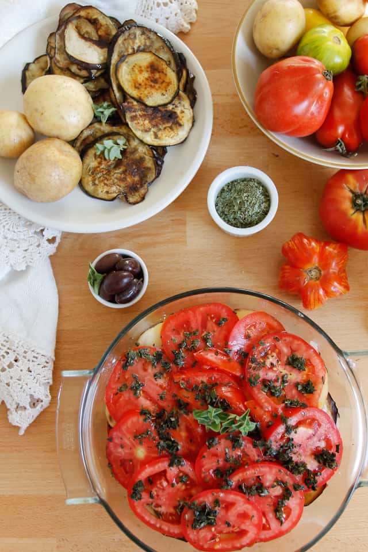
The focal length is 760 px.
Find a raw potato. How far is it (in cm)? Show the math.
Location: (57, 106)
Edges: (25, 91), (89, 122)
Size in the image = sqrt((89 - 25)^2 + (122 - 91)^2) = 71 px
Actual size ≈ 6.7 cm
Distance = focal length * actual size / size in the image = 760 * 6.7 / 71 = 71.7 cm
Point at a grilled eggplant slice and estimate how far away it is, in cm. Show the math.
Location: (133, 45)
Edges: (110, 68), (160, 36)
Size in the image = sqrt((160 - 110)^2 + (68 - 36)^2) = 59 px
Actual size ≈ 5.8 cm
Distance = focal length * actual size / size in the image = 760 * 5.8 / 59 = 74.7 cm
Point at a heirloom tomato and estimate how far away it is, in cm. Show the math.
Location: (294, 96)
Edges: (268, 129), (320, 62)
Size in the image = sqrt((320 - 268)^2 + (129 - 62)^2) = 85 px
Actual size ≈ 7.8 cm
Distance = focal length * actual size / size in the image = 760 * 7.8 / 85 = 69.7 cm
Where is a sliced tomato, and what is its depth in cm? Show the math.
Location: (307, 445)
Edges: (287, 410), (327, 480)
Size in the image = sqrt((327 - 287)^2 + (480 - 410)^2) = 81 px
Actual size ≈ 7.1 cm
Distance = focal length * actual size / size in the image = 760 * 7.1 / 81 = 66.6 cm
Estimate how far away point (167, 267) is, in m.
0.784
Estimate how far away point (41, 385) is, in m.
0.750
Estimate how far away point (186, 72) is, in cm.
74.8
